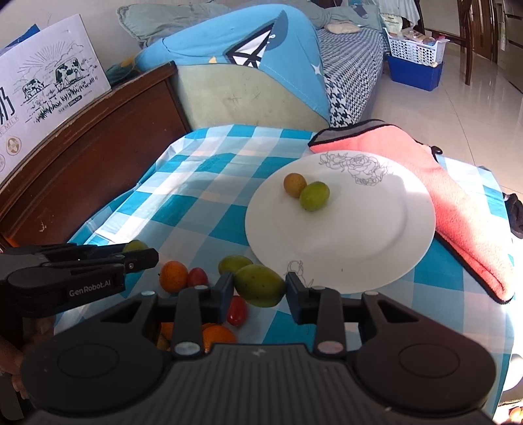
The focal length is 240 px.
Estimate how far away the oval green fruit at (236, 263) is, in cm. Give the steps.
Actual size ≈ 3.3 cm
Edges: (218, 266), (252, 261)
Size in the image = √((252 - 218)² + (266 - 261)²) = 34 px
Depth = focal length × actual size / size in the image = 240 × 3.3 / 34 = 23.3 cm
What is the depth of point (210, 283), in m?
0.236
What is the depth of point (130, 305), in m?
0.076
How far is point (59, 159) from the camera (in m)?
0.280
